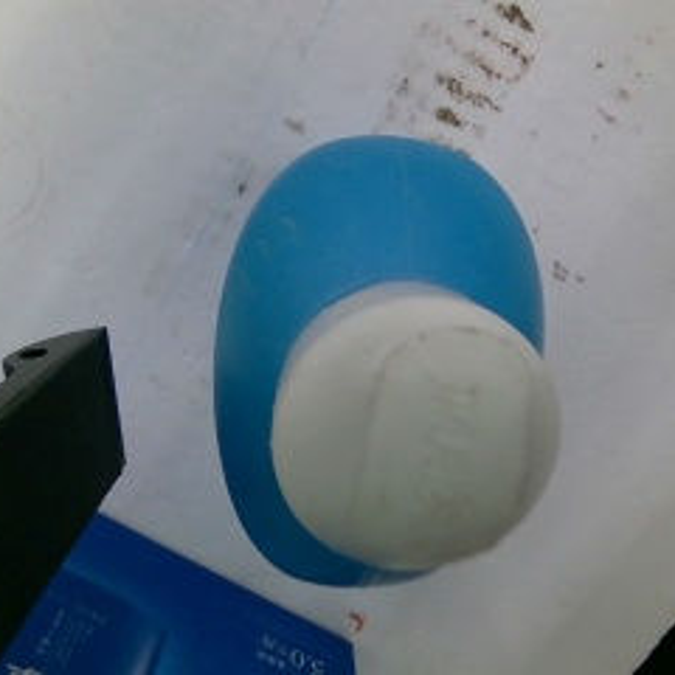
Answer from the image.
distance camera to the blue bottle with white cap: 68 mm.
